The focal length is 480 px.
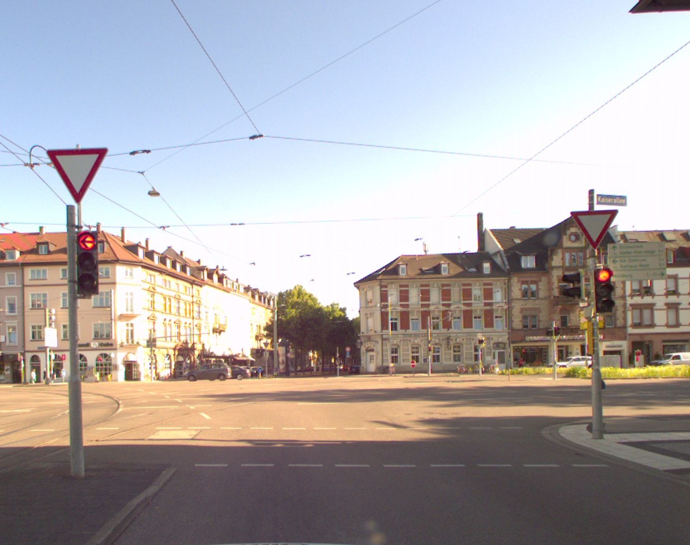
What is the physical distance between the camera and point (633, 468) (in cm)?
715

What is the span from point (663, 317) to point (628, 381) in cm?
4263

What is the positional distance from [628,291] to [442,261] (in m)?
22.0

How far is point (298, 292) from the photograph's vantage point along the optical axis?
70.6 meters

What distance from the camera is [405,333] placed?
2318 inches

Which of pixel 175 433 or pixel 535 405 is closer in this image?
pixel 175 433

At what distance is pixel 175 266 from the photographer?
70134 mm

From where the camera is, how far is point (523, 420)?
12.3 m

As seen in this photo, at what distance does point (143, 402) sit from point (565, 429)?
13.8 meters

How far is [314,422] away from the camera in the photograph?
37.3 ft

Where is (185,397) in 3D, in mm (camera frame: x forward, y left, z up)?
(18967, 6682, -5083)

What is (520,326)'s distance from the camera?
201ft

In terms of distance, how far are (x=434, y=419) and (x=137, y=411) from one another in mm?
8523

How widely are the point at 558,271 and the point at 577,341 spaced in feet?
27.5

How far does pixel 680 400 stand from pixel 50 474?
19.0 meters

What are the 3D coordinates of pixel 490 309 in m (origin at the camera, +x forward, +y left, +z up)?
(61.17, -16.68, -4.69)

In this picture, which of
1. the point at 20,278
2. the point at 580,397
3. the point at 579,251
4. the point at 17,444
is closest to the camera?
the point at 17,444

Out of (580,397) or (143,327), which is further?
(143,327)

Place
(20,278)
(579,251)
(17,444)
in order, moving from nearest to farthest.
(17,444), (20,278), (579,251)

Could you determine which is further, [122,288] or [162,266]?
[162,266]

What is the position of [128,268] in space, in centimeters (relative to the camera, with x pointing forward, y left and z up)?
(5618, 2635, 77)

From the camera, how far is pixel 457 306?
198ft

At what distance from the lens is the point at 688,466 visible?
7.11 metres
